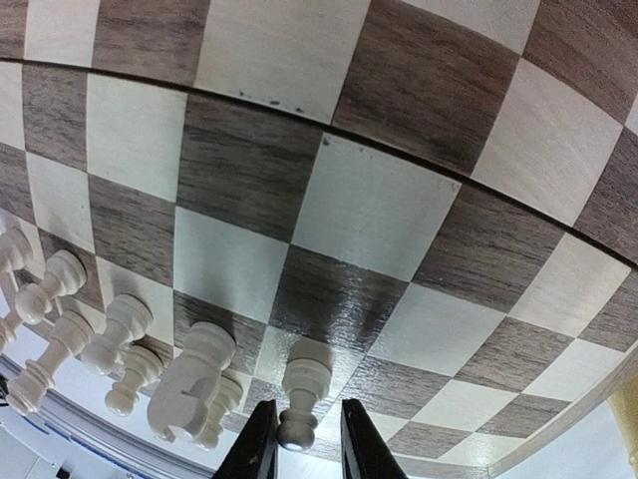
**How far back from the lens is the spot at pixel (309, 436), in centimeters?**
Approximately 8.4 cm.

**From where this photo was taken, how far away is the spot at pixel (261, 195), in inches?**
Approximately 3.0 in.

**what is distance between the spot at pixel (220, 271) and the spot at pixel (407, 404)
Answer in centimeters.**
Approximately 7.9 cm.

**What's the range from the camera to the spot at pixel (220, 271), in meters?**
Approximately 0.090 m.

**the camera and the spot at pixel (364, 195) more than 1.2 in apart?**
Yes.

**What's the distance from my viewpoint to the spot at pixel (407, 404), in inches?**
Approximately 4.3 in.

